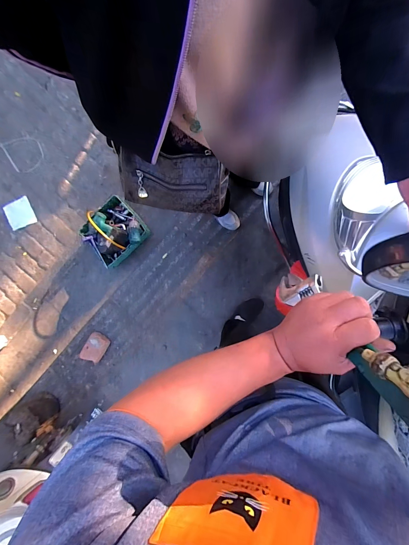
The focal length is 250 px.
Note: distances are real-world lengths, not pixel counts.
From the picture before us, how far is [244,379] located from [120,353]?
4.391 ft

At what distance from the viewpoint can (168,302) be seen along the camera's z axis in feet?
4.813

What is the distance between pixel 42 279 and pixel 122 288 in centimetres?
52.4

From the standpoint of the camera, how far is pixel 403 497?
0.857ft

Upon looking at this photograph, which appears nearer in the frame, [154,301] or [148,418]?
[148,418]

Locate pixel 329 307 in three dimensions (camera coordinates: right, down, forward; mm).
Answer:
(158, 45, 316)

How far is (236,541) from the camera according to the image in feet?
0.573

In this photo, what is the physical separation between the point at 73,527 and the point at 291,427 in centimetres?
27.3

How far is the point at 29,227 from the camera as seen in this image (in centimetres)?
154.9

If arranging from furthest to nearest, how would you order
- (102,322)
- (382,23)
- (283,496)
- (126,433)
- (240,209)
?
(102,322), (240,209), (382,23), (126,433), (283,496)

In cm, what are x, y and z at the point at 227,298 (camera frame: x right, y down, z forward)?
(13.3, 14.5, 142.2)

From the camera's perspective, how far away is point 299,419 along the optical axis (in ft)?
1.204

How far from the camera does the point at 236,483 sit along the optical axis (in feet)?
0.784

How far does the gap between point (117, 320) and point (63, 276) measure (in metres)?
0.469

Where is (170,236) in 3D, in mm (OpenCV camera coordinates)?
(-198, -207, 1452)

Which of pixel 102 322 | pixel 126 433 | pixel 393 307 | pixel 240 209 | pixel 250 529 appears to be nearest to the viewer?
pixel 250 529

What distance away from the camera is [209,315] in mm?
1436

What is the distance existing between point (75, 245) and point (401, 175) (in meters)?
1.618

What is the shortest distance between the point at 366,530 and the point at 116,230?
130.5 cm

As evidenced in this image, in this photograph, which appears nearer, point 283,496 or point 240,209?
point 283,496

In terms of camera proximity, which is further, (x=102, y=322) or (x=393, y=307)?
(x=102, y=322)

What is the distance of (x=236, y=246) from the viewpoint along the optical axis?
4.605 feet

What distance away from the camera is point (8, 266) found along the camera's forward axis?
163.7cm
